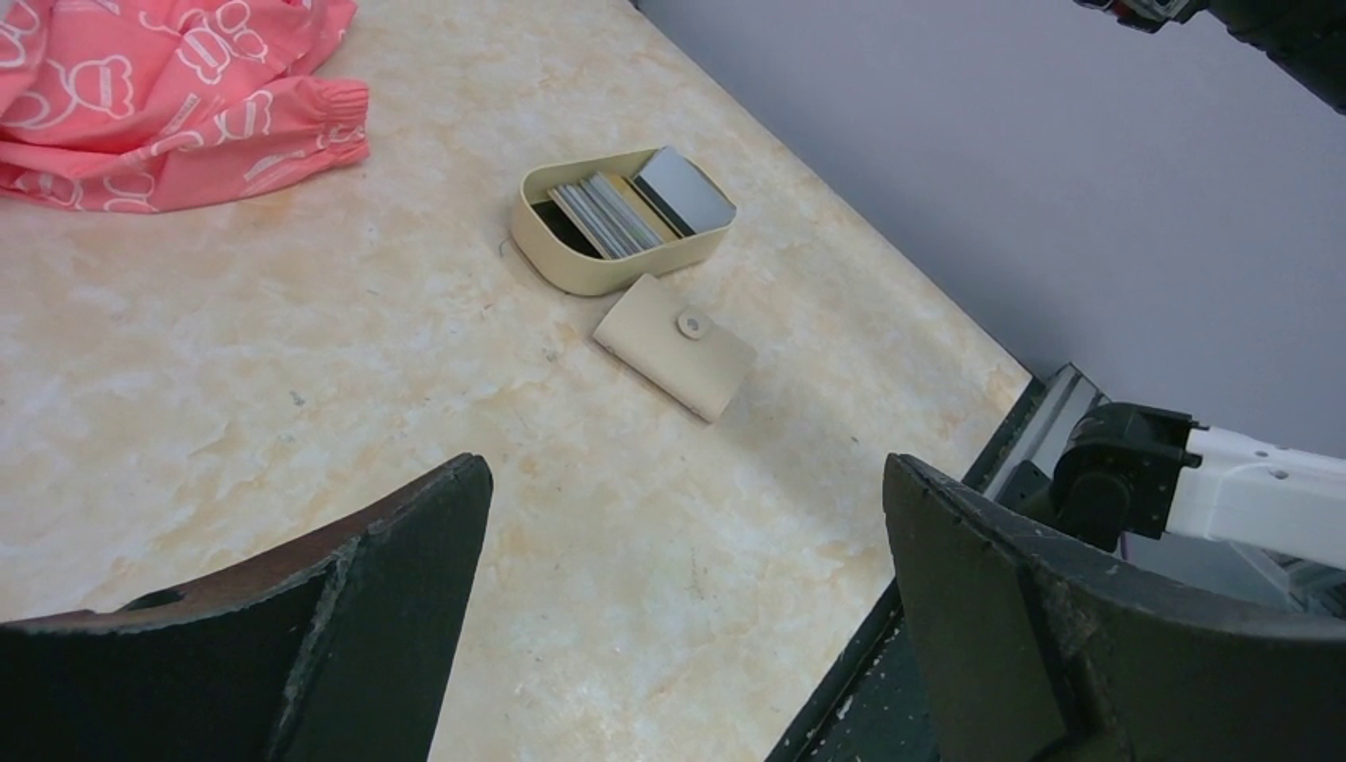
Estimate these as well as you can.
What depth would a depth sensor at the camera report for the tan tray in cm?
48.2
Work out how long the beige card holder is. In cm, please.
10.2
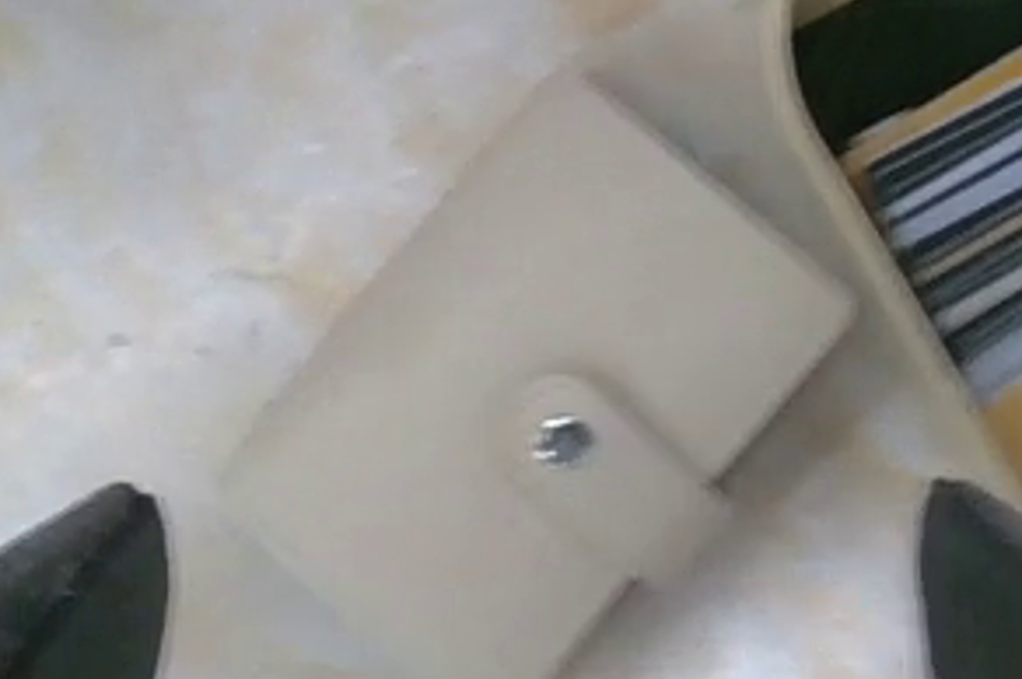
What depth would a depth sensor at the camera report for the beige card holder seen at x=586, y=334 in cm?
27.7
